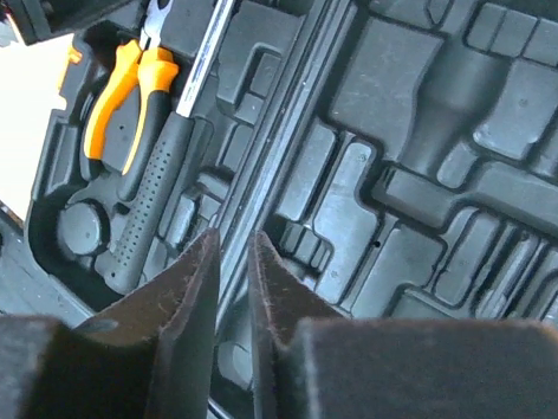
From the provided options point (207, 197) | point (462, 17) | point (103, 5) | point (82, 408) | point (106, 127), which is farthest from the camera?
point (106, 127)

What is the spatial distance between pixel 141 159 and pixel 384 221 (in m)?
0.14

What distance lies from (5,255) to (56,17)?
10.14 inches

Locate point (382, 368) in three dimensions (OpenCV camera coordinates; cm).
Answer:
(0.7, 1.1, 3.3)

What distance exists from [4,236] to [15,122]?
0.302ft

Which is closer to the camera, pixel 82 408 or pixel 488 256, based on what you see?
pixel 82 408

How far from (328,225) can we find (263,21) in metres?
0.11

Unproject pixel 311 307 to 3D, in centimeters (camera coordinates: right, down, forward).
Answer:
(0.6, 1.8, 8.7)

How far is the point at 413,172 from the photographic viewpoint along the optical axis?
0.718ft

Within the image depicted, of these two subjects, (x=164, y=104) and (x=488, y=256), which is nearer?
(x=488, y=256)

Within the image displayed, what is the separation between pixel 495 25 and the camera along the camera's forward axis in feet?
0.68

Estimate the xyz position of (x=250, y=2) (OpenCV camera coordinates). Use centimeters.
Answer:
(-1.5, -10.7, 23.1)

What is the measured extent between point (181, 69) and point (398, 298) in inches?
6.96

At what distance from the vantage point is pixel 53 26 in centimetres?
16.7

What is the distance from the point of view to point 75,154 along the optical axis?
0.945ft

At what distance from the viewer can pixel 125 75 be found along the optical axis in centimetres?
26.7

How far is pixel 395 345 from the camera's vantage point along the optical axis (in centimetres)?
3.4

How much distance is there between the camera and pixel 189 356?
82mm

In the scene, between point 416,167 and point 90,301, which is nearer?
point 416,167

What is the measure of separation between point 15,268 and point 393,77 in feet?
1.03

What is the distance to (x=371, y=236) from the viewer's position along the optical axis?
8.52 inches

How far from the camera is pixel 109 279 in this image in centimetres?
29.0

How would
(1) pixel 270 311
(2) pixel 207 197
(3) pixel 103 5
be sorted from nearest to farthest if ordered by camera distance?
(1) pixel 270 311 < (3) pixel 103 5 < (2) pixel 207 197
